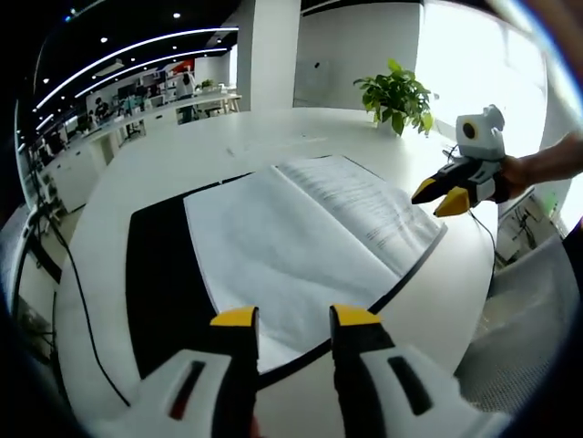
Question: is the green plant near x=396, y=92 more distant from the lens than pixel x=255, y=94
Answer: No

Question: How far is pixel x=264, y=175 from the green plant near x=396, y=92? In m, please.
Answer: 0.715 m

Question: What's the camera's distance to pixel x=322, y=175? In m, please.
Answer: 0.350 m

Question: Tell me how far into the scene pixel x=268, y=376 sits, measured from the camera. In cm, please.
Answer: 12.0 cm

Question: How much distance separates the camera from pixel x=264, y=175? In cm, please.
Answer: 34.2 cm

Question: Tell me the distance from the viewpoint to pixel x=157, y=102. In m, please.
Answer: 2.205 m

